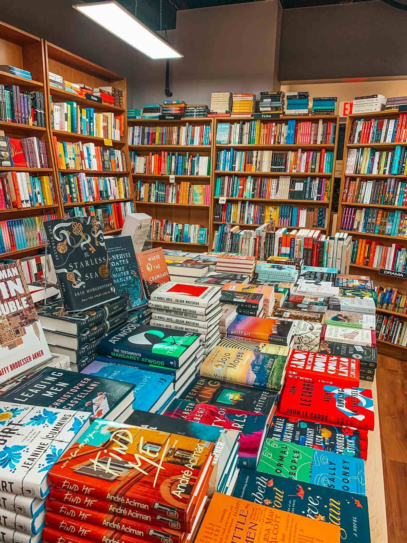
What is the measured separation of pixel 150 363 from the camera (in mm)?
1266

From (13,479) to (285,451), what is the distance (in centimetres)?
76

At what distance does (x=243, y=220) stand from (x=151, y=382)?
3723mm

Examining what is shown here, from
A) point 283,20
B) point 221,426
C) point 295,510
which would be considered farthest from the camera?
point 283,20

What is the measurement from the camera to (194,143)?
4.72 m

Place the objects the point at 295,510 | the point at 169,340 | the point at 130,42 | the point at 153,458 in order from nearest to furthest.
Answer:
the point at 153,458 → the point at 295,510 → the point at 169,340 → the point at 130,42

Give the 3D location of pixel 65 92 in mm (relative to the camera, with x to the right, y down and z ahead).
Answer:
(-1299, -1682, 3570)

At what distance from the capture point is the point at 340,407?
1.30 metres

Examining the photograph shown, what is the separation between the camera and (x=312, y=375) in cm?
145

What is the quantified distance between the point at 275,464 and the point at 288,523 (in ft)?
1.01

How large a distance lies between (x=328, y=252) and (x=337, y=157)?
1.63 m

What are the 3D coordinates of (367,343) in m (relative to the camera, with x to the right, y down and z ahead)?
(0.76, 0.34, 1.76)

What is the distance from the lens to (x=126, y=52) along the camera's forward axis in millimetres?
4988

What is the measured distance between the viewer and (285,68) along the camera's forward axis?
4770mm

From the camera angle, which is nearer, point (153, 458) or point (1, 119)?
point (153, 458)

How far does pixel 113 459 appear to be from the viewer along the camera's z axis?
2.31ft

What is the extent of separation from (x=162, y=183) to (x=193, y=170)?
1.56 ft

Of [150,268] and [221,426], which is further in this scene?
[150,268]

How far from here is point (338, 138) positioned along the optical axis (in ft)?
14.1

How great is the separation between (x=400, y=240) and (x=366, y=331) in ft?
8.40

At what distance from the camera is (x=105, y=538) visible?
63cm

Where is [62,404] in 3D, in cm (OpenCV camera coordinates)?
(-34, 32, 91)
